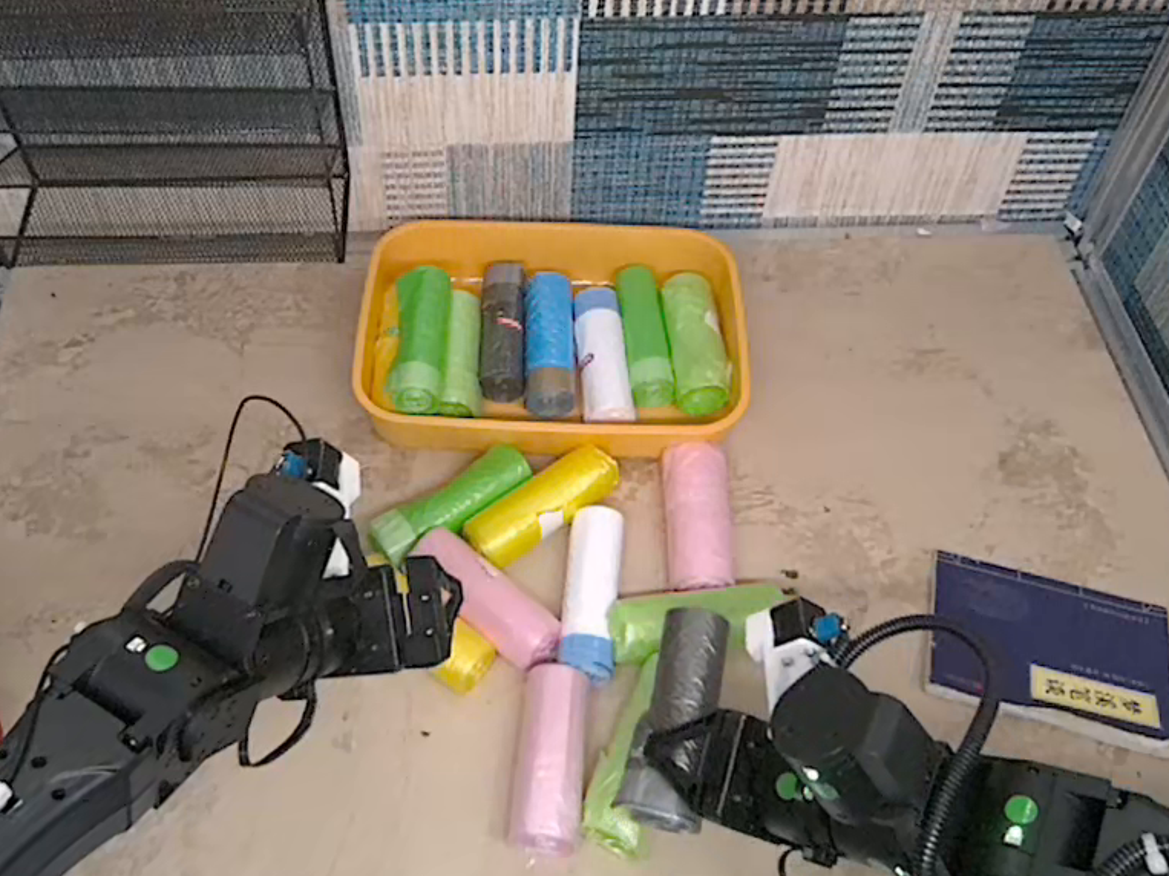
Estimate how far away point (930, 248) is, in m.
1.233
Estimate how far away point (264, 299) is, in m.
1.181
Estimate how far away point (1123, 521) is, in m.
1.014
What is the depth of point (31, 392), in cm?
112.7
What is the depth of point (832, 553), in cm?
100.0
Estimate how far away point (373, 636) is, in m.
0.707
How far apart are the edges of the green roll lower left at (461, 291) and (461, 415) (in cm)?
13.3
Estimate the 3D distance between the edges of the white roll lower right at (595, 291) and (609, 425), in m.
0.144
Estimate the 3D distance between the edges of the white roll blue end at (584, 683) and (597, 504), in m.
0.149
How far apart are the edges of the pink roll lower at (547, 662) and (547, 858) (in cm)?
14.1
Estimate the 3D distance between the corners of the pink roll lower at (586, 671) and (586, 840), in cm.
12.0
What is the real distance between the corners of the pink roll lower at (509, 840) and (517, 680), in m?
0.118
